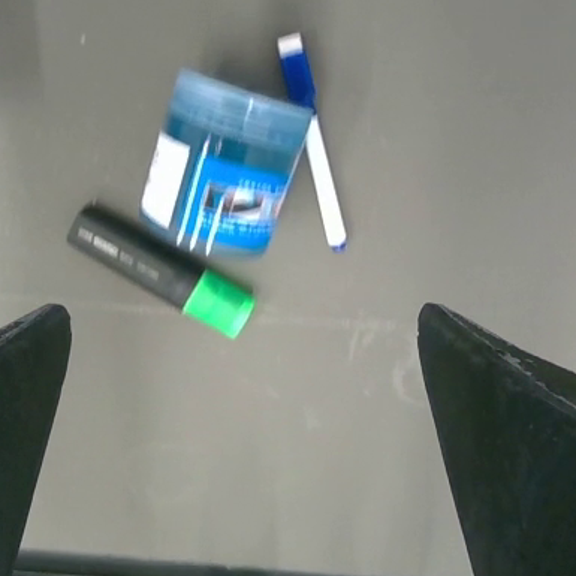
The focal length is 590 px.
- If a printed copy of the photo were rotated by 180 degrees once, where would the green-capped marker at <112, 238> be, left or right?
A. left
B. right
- B.
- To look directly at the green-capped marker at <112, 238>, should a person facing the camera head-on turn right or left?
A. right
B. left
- A.
